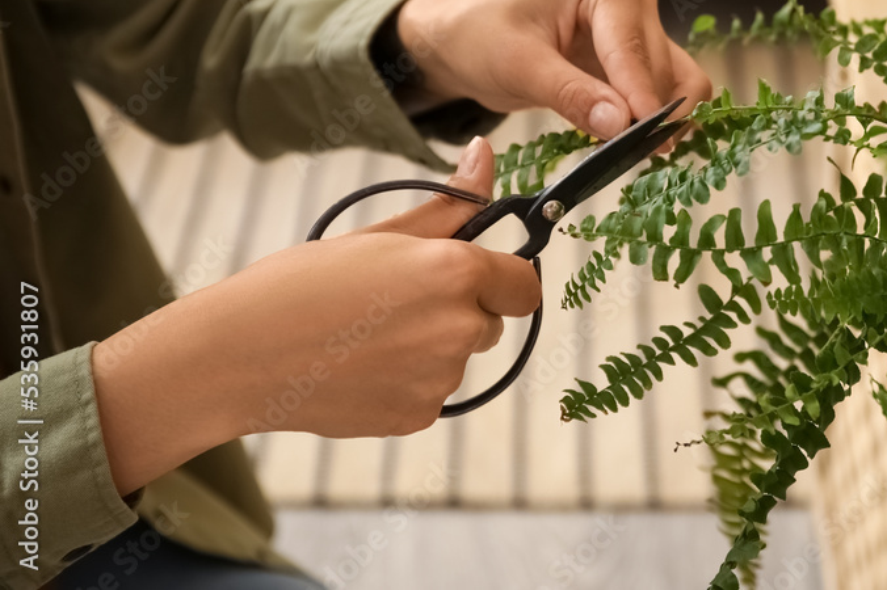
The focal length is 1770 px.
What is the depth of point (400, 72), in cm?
65.4
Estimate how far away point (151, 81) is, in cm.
71.1
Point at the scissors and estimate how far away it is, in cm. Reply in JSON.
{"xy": [532, 214], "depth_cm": 53.9}
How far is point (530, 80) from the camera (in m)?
0.60
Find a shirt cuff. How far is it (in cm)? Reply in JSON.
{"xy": [366, 78], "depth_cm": 64.4}
